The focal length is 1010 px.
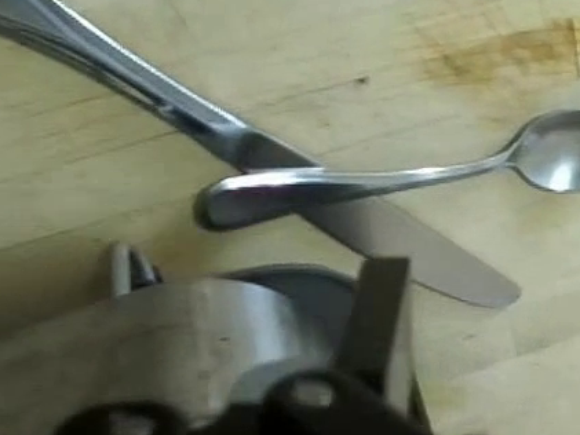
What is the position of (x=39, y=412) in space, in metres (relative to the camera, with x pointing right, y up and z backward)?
(-0.062, -0.050, -0.279)

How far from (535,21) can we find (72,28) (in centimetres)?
15.0

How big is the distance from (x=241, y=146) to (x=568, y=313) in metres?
0.158

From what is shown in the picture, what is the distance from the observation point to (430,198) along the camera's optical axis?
0.371 meters

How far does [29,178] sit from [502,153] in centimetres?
15.9

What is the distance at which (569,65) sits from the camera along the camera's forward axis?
1.156 feet

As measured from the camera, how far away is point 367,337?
0.129 metres

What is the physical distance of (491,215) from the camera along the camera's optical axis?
1.241ft

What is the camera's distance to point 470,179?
0.370 m

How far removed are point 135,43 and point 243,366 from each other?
11.3 centimetres

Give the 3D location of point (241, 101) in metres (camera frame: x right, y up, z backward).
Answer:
(-0.015, 0.039, -0.341)

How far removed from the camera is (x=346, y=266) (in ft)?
1.244

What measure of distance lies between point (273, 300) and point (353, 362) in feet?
0.609

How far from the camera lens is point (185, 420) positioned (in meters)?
0.114

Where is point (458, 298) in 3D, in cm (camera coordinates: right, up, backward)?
(6.6, -3.2, -39.1)

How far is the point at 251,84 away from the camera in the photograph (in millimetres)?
339

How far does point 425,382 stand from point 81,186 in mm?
157

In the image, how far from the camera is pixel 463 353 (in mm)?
408
